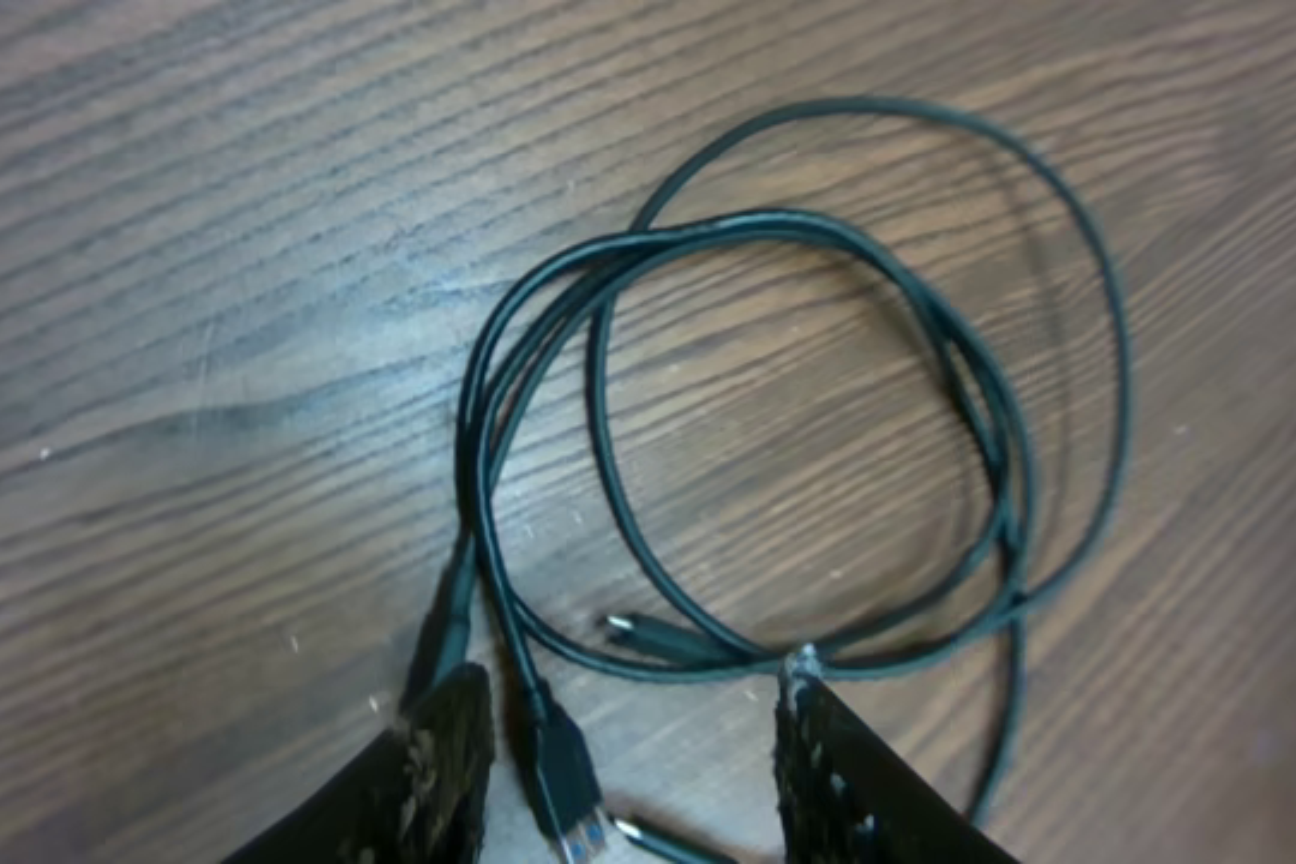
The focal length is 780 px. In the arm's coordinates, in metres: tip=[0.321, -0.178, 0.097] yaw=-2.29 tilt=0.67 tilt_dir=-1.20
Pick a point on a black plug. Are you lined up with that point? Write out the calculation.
Black plug: at (555, 759)
Where the gripper would land if lowered vertically: (497, 621)
Error right in the image: about 0.014 m
Error up in the image: about -0.031 m
Image right, in the arm's axes = (cos(yaw), sin(yaw)) = (cos(-2.29), sin(-2.29)) = (-0.659, -0.752)
Image up, in the arm's axes = (-sin(yaw), cos(yaw)) = (0.752, -0.659)
Move = error right * image right + error up * image up = 0.014 * (-0.659, -0.752) + (-0.031) * (0.752, -0.659) = (-0.033, 0.010) m
Target = tip + move = (0.321, -0.178) + (-0.033, 0.010) = (0.288, -0.168) m
Distance to move = sqrt((-0.033)^2 + 0.010^2) = 0.034 m
Lined up (within 0.02 m)? 0.034 >= 0.02, so no
